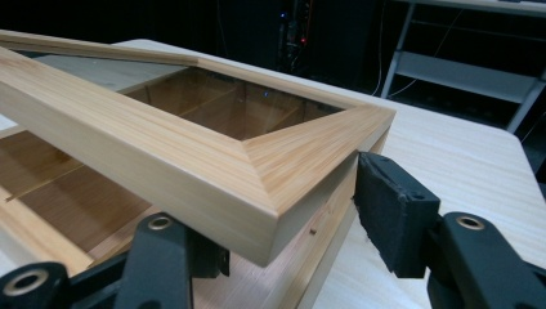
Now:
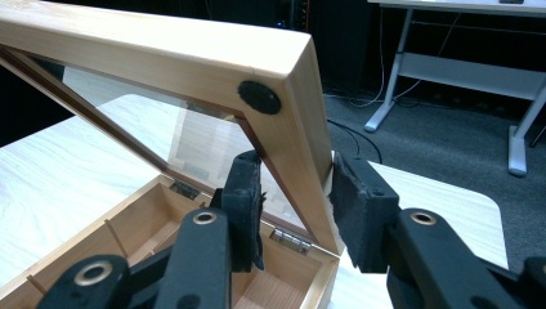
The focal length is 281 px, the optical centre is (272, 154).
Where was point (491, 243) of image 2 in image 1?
[515, 161]
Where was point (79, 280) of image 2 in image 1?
on the gripper
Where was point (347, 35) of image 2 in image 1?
[348, 29]
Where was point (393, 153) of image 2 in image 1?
hidden
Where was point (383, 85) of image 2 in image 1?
[379, 83]
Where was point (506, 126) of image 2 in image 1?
hidden
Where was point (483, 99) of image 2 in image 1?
[473, 104]
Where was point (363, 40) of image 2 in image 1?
[364, 35]
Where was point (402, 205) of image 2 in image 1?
[426, 130]
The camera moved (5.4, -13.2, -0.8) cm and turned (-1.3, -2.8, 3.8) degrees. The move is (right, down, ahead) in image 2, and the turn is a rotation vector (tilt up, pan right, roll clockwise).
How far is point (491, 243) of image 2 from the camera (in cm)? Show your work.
Same point in image 1: (515, 161)
Lens distortion: small
Without the rotation = (515, 161) rotated by (1.3, 2.8, -3.8) degrees = (540, 137)
Shift in y = 137 - 243 = -106 px
Pixels from centre = 137 - 154 = -17 px
Depth = (focal length · move down - pixels from centre · move ahead) / shift = (281 · (-13.2) - (-17) · (-0.8)) / (-106) = (-3709.2 - 13.6) / (-106) = -3722.8 / (-106) = 35.1 cm
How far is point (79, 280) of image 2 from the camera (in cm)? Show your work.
Same point in image 1: it moves with the camera, so can't triangulate
Depth by eye ≈ 5.2 cm
